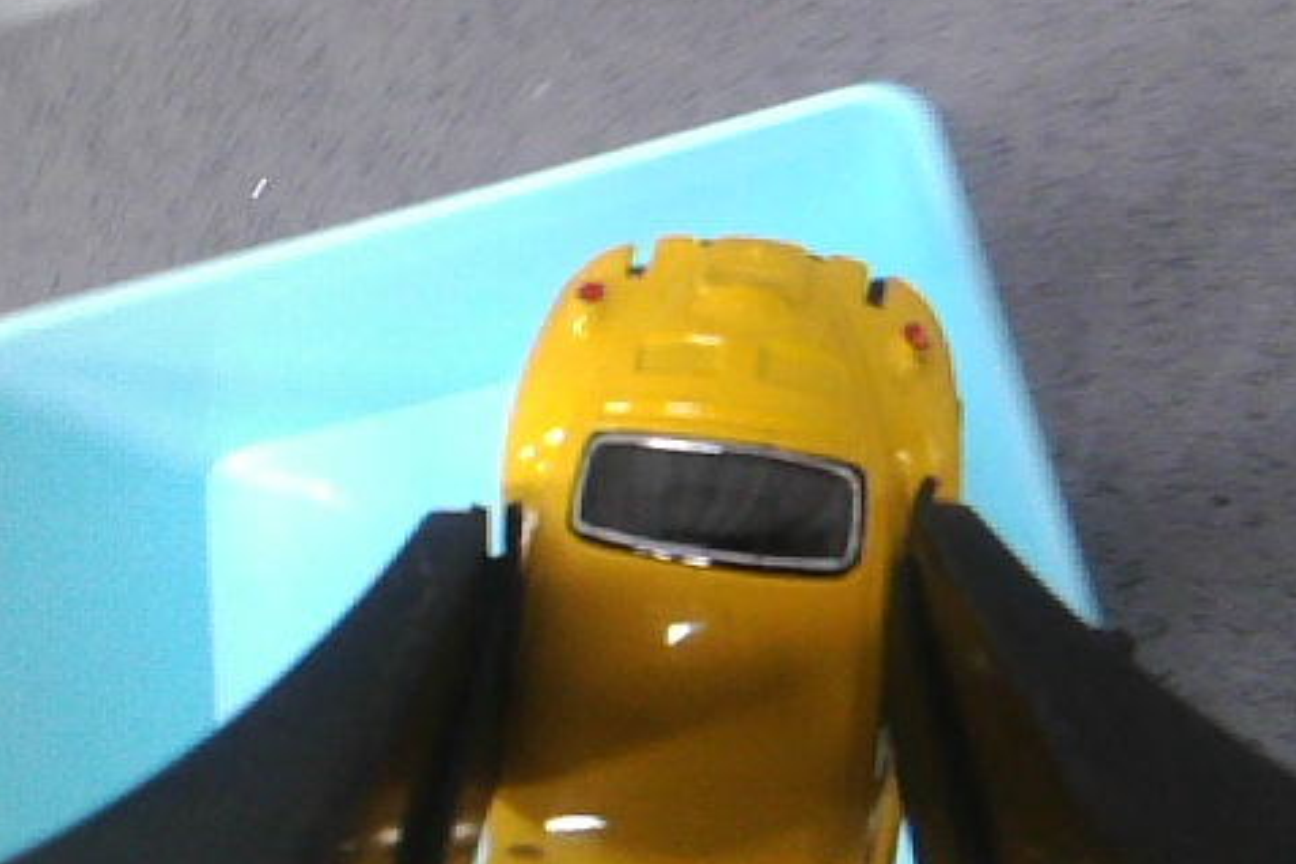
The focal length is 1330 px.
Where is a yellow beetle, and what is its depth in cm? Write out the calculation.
Position in the image: (737, 408)
Edges: (525, 610), (882, 648)
Apparent span = sqrt((882 - 525)^2 + (648 - 610)^2) = 359 px
Physical span ≈ 3.1 cm
Distance = focal length * physical span / apparent span = 1330 * 3.1 / 359 = 11.5 cm
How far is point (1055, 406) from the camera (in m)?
0.359
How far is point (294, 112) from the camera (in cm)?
44.3
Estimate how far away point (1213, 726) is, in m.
0.081
